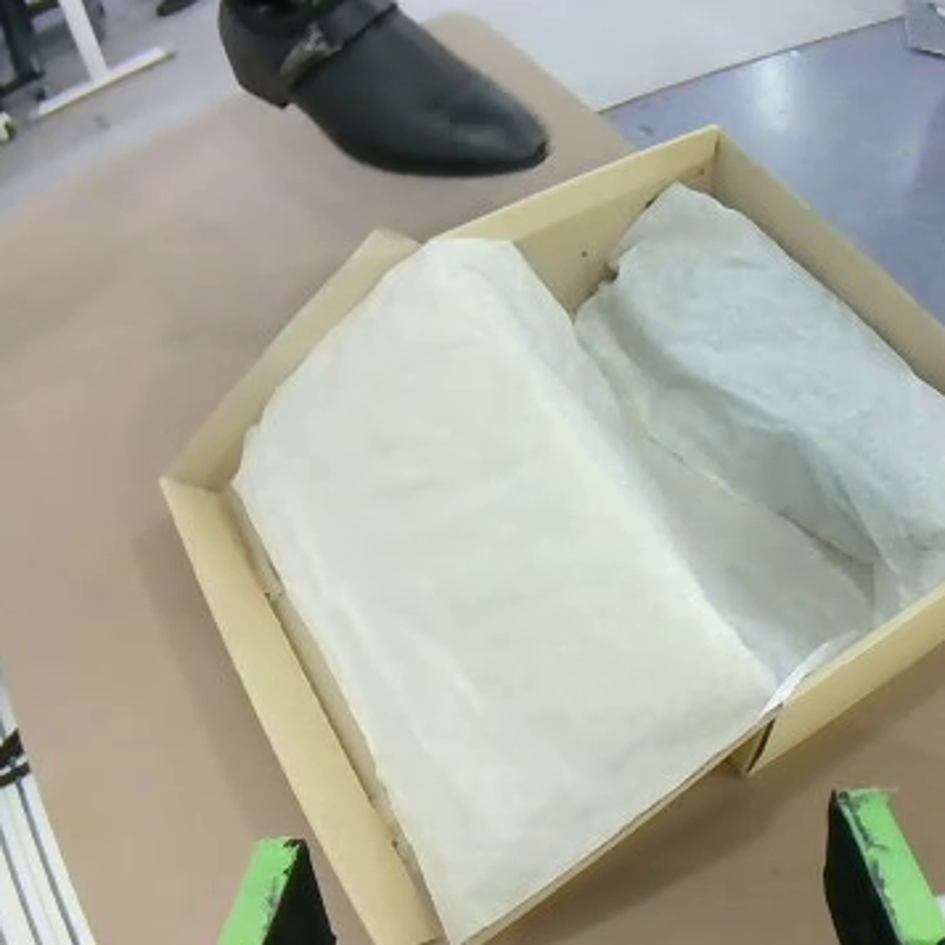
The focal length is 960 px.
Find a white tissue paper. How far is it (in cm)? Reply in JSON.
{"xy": [739, 361], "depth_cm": 51.9}
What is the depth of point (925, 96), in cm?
188.0
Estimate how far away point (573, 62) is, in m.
2.01
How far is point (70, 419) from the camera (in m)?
0.69
